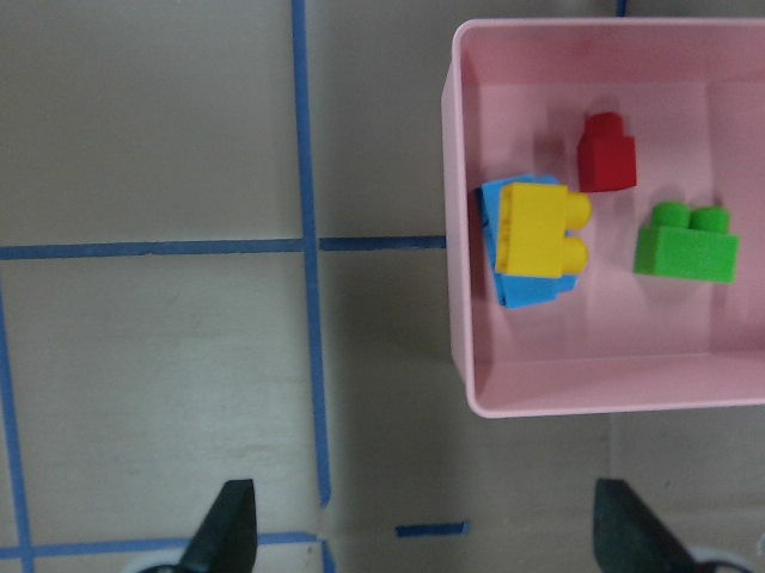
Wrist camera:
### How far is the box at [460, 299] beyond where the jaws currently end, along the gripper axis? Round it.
0.20 m

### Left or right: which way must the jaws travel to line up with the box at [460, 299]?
right

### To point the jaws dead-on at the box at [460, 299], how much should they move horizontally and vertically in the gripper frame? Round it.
right: 0.03 m, then up: 0.03 m

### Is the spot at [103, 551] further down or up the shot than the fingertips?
down

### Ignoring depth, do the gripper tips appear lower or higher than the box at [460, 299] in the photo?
lower

